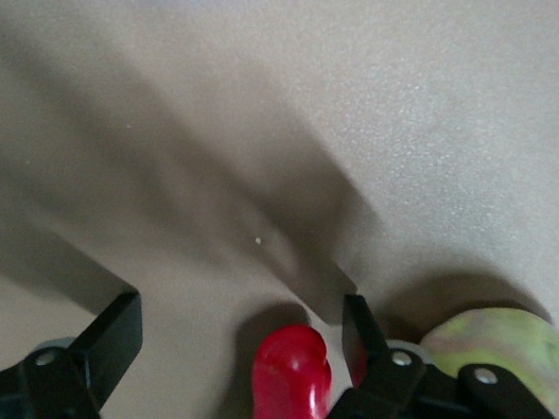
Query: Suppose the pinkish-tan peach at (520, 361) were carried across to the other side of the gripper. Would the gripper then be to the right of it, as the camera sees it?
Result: yes
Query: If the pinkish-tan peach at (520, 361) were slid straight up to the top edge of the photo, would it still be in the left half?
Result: no
